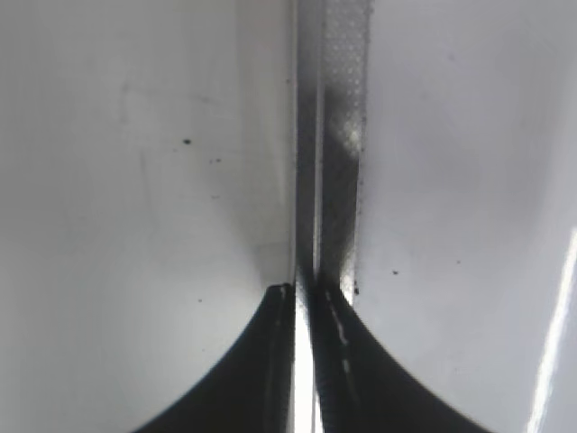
What's the camera's distance to point (x=139, y=187) (inches)? Return JSON.
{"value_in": 4.6}
What's the camera's distance to point (x=264, y=250) (inches)? Return JSON.
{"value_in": 4.9}
What's the camera's distance to point (x=174, y=207) (inches)? Return JSON.
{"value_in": 4.7}
What's the camera's distance to point (x=561, y=197) (inches)? Return JSON.
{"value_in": 4.8}
